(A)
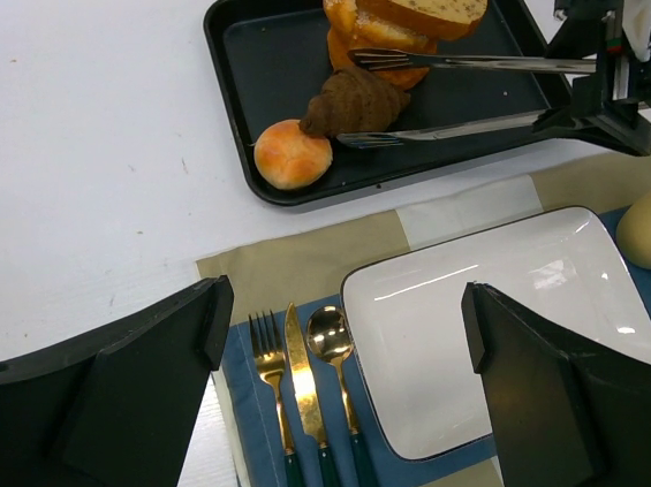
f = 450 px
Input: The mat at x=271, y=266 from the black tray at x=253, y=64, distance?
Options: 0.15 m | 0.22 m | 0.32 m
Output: 0.22 m
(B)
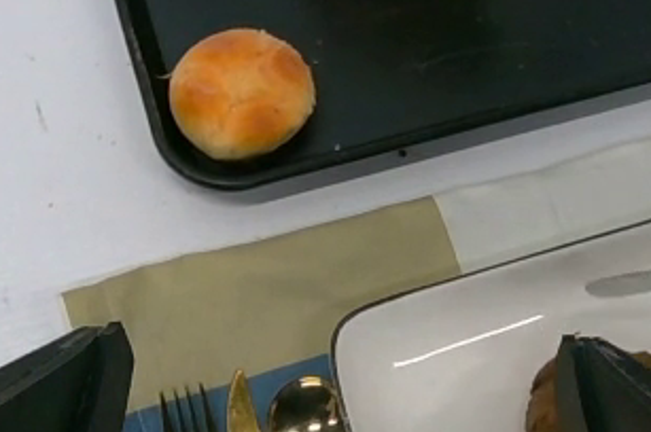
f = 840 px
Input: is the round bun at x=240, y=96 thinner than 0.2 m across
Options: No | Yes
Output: Yes
